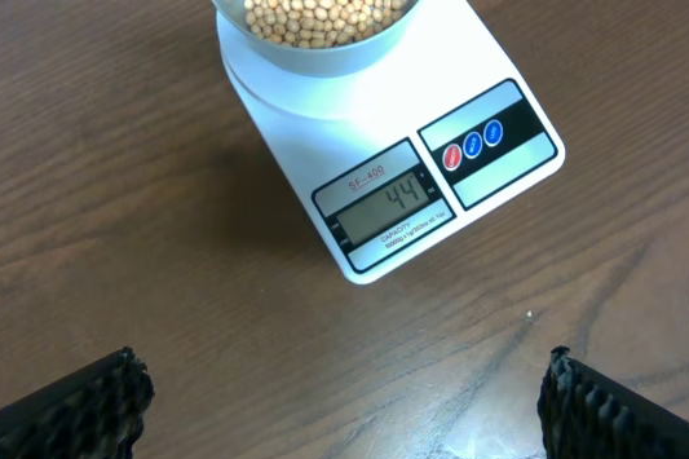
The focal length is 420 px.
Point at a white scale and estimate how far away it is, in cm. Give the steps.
Pixel: (411, 141)
Opposite edges: (277, 159), (489, 33)
Size in pixels = √((489 - 277)² + (159 - 33)²) = 247 px
Actual size ≈ 15.0 cm
Distance = focal length × actual size / size in pixels = 420 × 15.0 / 247 = 25.5 cm
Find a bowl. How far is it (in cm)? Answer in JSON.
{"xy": [341, 60], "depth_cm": 20.5}
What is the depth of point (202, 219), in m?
0.266
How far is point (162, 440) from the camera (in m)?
0.245
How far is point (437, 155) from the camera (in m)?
0.246
